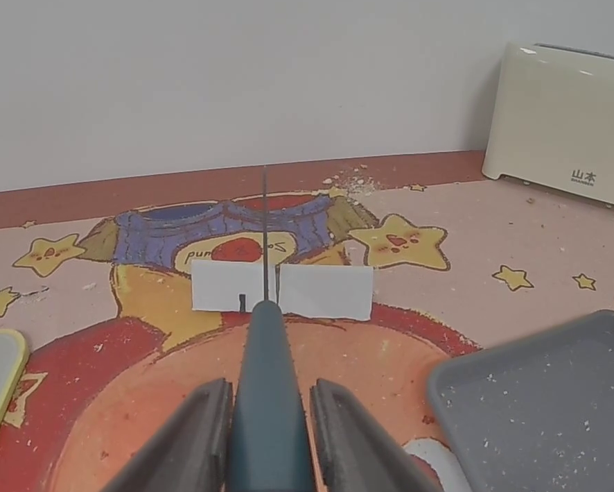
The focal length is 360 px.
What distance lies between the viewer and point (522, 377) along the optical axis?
0.598ft

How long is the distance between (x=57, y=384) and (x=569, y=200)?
0.50 meters

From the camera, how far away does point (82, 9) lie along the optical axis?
29.3 cm

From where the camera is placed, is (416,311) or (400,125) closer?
(416,311)

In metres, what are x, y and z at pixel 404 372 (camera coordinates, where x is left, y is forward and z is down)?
(-0.054, 0.194, 0.070)

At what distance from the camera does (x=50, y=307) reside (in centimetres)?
22.2

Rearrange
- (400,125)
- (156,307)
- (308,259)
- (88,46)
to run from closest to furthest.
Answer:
(156,307) < (308,259) < (88,46) < (400,125)

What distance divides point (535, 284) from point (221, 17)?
1.285 ft

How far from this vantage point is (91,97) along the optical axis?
34.8 cm

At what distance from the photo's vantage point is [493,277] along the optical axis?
0.26 meters

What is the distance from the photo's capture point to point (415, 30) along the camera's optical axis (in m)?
0.38

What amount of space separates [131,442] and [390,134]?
42.9 cm

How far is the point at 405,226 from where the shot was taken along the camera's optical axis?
0.32 metres

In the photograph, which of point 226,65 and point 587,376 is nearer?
point 587,376

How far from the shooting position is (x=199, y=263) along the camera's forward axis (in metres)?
0.22

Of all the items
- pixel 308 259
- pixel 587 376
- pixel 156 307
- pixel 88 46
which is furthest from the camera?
pixel 88 46

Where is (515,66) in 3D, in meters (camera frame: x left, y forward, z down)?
(-0.233, 0.333, -0.188)

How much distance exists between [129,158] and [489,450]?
440 millimetres

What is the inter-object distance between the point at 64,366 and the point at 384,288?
0.21 meters

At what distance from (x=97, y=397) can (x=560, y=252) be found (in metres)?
0.36

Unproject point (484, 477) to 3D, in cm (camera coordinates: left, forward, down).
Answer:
(-7.9, 13.9, 10.4)

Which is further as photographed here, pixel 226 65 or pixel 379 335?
pixel 226 65

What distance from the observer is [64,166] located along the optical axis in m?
0.39
